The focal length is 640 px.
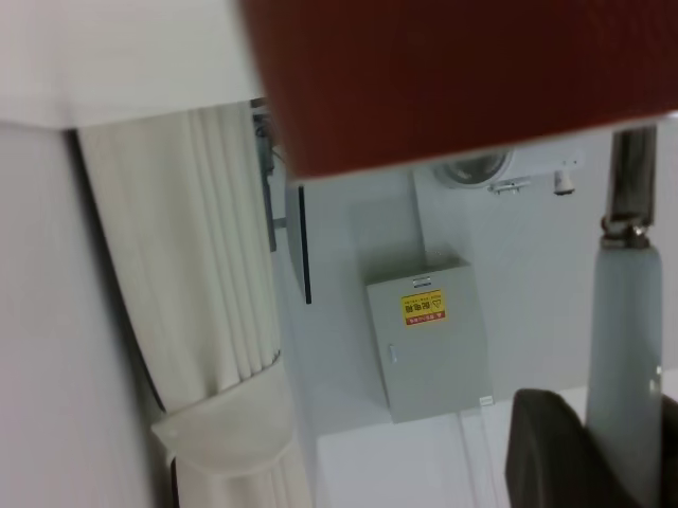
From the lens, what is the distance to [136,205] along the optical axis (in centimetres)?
68.7

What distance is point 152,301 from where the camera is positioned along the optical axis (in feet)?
2.311

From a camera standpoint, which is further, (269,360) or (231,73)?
(269,360)

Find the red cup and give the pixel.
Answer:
(455, 74)

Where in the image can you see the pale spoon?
[625,348]

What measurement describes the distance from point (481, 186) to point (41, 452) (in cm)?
247.9

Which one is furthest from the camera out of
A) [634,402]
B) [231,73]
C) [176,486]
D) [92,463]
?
[176,486]

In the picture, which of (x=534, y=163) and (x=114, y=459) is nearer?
(x=114, y=459)

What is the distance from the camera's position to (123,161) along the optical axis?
0.681 metres

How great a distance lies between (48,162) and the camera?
64.8cm

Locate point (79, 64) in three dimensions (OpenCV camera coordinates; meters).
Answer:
(-0.163, -0.126, 0.417)

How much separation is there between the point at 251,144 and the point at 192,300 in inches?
7.63

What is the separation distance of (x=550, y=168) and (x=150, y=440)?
2.351 meters

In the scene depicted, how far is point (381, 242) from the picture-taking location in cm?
295.9

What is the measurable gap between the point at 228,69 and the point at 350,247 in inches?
97.09

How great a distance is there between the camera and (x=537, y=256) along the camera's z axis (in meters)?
2.924

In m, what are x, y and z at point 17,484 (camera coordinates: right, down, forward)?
(-0.240, 0.171, 0.495)

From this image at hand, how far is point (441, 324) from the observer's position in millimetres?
2930

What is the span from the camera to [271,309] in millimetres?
776
